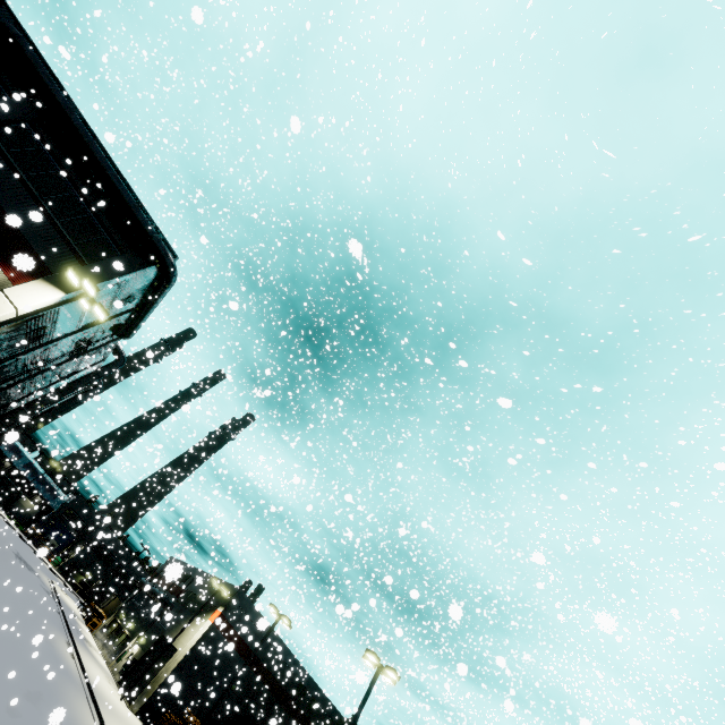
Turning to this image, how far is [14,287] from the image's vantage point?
49.9 ft

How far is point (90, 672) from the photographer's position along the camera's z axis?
2691cm

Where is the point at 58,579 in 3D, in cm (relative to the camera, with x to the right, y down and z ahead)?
(-5213, 3718, 6212)

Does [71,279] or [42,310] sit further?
[71,279]

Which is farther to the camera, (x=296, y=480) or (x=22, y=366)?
(x=22, y=366)

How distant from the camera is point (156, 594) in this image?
42.0m

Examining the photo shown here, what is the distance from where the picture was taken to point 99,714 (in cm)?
2120

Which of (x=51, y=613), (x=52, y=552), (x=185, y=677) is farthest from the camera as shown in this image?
(x=52, y=552)

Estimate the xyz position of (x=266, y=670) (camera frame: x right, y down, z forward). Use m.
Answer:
(-9.52, 30.60, 36.06)

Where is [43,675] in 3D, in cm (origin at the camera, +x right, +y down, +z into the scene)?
(-1667, 1638, 1895)

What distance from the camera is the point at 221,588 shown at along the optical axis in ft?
115

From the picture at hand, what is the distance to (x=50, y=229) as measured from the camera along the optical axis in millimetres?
16703

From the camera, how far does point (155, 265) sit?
18.7 m

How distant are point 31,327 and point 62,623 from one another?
33147mm

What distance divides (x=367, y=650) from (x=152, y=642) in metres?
29.7

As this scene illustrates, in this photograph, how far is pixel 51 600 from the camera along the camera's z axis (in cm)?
3912

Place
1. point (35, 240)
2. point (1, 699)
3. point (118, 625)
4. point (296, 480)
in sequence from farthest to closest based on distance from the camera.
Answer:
point (118, 625) → point (35, 240) → point (1, 699) → point (296, 480)

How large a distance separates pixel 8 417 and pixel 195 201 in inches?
1088

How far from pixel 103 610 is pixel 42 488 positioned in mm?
36487

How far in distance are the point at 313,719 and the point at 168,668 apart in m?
17.3

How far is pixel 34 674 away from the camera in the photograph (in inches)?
707

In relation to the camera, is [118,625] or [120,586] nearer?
[118,625]

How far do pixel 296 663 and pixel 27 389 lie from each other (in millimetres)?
36889
